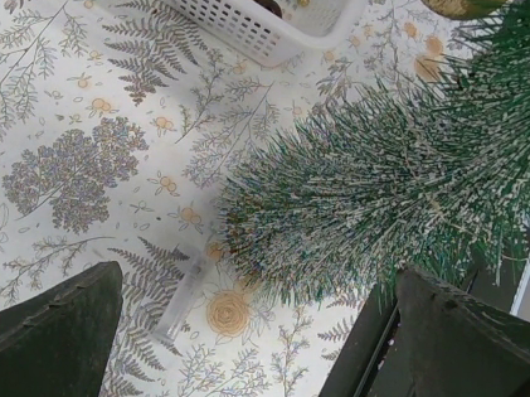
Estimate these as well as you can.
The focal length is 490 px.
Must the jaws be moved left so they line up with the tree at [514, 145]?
No.
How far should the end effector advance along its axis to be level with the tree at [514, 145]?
0.051 meters.
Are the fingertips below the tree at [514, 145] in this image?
Yes.
